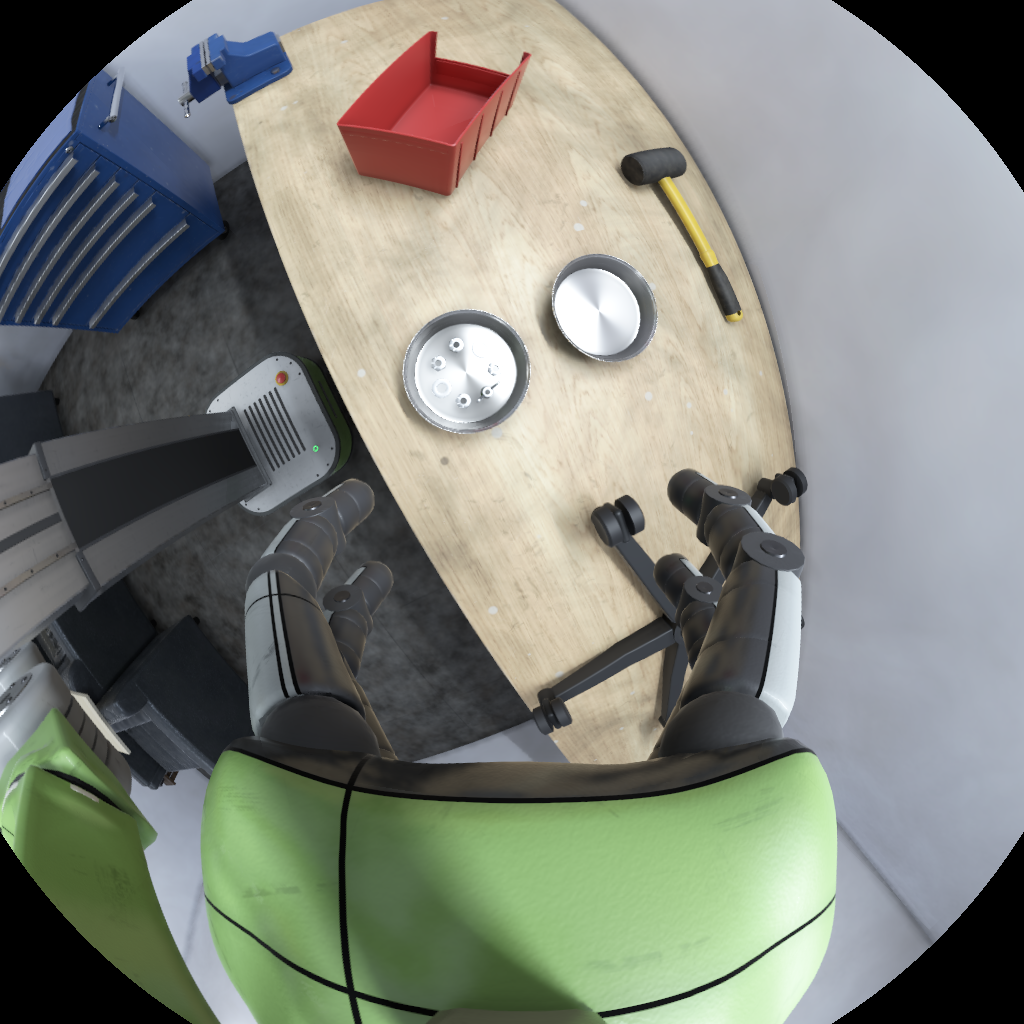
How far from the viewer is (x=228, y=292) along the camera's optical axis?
95.2 centimetres

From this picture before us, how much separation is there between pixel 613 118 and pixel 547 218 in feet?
0.936

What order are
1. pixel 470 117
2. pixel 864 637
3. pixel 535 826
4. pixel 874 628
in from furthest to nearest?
pixel 864 637 > pixel 874 628 > pixel 470 117 > pixel 535 826

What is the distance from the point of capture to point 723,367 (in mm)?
494

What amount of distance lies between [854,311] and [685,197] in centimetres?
32.6

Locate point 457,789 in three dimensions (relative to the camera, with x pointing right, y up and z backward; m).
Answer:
(-0.005, -0.027, -0.028)

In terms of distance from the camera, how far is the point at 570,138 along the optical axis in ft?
1.122

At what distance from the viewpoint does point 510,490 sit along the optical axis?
493 millimetres

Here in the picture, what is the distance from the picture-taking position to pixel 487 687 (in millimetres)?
1687

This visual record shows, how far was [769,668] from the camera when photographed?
41mm

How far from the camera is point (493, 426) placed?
42.3cm

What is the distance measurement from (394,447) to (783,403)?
0.684 meters

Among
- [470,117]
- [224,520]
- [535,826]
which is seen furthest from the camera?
[224,520]

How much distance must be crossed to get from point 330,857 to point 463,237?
53.3 centimetres

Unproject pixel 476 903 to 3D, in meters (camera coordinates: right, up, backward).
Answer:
(-0.003, -0.030, -0.016)

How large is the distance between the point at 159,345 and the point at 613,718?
6.966 ft

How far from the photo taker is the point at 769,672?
0.133 ft

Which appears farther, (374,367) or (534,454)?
(534,454)

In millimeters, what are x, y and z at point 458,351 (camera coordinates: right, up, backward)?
(-65, 194, -407)

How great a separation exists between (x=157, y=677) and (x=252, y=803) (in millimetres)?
1786

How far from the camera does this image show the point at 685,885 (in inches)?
0.62

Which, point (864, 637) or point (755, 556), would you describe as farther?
point (864, 637)

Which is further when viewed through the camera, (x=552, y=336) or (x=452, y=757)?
(x=452, y=757)
